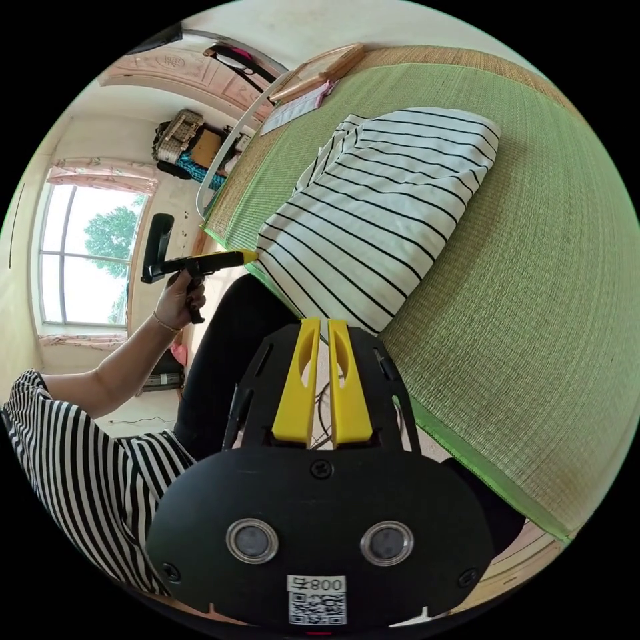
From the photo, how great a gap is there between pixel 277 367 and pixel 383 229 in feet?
0.684

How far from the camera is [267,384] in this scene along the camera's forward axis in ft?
0.250

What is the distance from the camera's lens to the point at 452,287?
181 millimetres

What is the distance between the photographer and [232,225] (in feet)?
1.686

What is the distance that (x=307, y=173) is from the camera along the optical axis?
0.286 m

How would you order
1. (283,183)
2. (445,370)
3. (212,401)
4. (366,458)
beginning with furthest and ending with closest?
(283,183) → (212,401) → (445,370) → (366,458)

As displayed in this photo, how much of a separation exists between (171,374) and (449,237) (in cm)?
406.5

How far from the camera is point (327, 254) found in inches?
10.10

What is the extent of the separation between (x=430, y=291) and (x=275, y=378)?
199 millimetres

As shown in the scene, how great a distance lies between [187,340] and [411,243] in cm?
359.1

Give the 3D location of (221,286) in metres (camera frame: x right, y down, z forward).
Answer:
(-1.149, -0.442, 1.915)

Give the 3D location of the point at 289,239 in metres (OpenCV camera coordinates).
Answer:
(-0.060, -0.149, 0.304)

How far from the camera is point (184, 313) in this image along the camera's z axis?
31.7cm

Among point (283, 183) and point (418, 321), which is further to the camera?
point (283, 183)

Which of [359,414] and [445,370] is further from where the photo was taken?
[445,370]

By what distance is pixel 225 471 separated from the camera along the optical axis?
0.041m

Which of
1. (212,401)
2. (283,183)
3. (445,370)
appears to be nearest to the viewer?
(445,370)

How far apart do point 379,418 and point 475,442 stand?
196 millimetres

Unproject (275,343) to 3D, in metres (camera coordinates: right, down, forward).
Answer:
(-0.025, 0.010, 0.097)

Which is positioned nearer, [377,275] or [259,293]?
[377,275]

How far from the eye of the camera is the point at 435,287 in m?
0.193

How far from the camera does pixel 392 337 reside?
0.218 m
